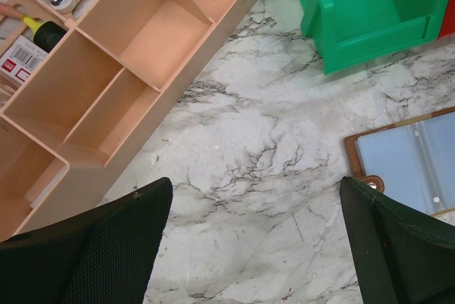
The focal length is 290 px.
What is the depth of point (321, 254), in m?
0.292
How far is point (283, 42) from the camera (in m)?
0.307
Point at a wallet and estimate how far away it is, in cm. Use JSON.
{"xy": [425, 158], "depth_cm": 29.8}
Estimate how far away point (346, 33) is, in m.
0.307
